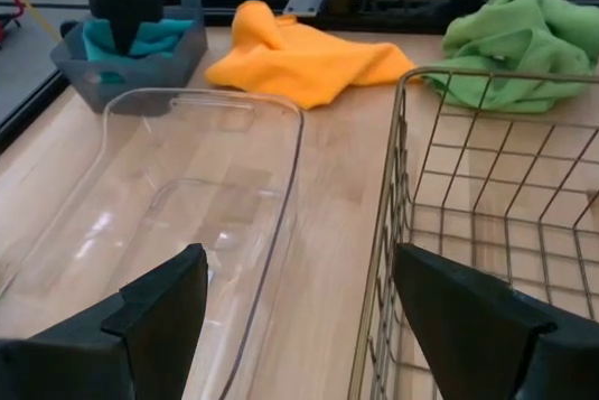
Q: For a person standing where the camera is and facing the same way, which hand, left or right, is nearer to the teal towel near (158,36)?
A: left
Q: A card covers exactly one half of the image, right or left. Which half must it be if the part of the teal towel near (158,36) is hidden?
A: left
